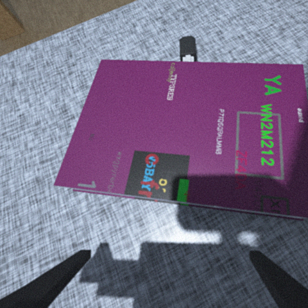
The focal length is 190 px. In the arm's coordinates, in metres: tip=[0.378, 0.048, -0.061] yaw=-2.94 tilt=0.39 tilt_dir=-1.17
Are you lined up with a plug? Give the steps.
Plug: pixel (188, 49)
Where the gripper would land: (173, 250)
Error right in the picture ≈ 0.015 m
Error up in the picture ≈ 0.195 m
Picture right, in the arm's axes = (cos(yaw), sin(yaw)) = (cos(-2.94), sin(-2.94)) = (-0.980, -0.200)
Picture up, in the arm's axes = (-sin(yaw), cos(yaw)) = (0.200, -0.980)
Move = error right · picture right + error up · picture up = 0.015 · (-0.980, -0.200) + 0.195 · (0.200, -0.980) = (0.024, -0.194) m
Goal = tip + move = (0.378, 0.048) + (0.024, -0.194) = (0.402, -0.146) m
Distance to move = √(0.024² + (-0.194)²) = 0.195 m
Lined up (within 0.02 m)? 0.195 ≥ 0.02, so no
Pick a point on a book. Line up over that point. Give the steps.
Book: pixel (197, 137)
Where the gripper would land: (173, 250)
Error right in the picture ≈ 0.022 m
Error up in the picture ≈ 0.084 m
Picture right, in the arm's axes = (cos(yaw), sin(yaw)) = (cos(-2.94), sin(-2.94)) = (-0.980, -0.200)
Picture up, in the arm's axes = (-sin(yaw), cos(yaw)) = (0.200, -0.980)
Move = error right · picture right + error up · picture up = 0.022 · (-0.980, -0.200) + 0.084 · (0.200, -0.980) = (-0.005, -0.087) m
Goal = tip + move = (0.378, 0.048) + (-0.005, -0.087) = (0.373, -0.039) m
Distance to move = √((-0.005)² + (-0.087)²) = 0.087 m
Lined up already (within 0.02 m)? 0.087 ≥ 0.02, so no
